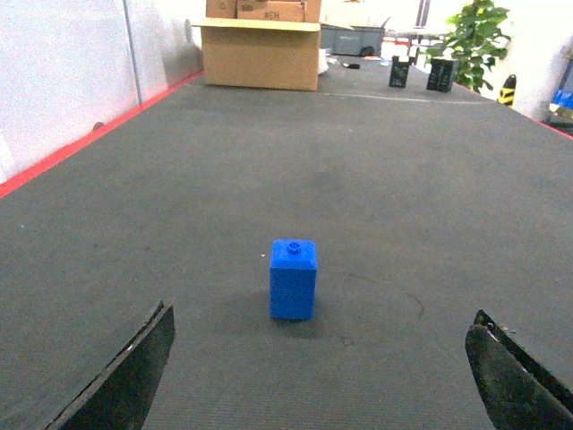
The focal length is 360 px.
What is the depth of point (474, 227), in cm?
56.3
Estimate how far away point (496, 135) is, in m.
1.030
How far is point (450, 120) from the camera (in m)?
1.152
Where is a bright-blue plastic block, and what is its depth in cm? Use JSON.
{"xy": [293, 257], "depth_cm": 35.0}
